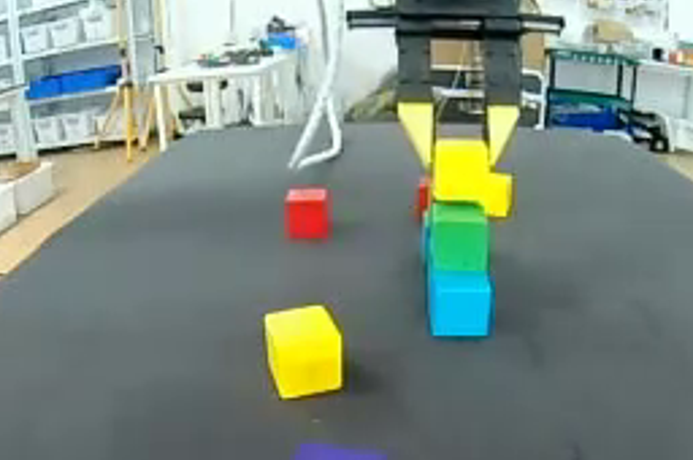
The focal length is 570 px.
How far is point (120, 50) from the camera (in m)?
3.85
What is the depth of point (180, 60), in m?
4.25
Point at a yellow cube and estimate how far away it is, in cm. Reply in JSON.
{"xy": [304, 342], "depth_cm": 25.4}
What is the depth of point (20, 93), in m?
3.64
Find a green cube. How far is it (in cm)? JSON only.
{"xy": [453, 225], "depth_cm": 30.1}
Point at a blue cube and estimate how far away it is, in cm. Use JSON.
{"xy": [458, 296], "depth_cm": 29.9}
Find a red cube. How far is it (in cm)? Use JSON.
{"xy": [309, 201], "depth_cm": 42.7}
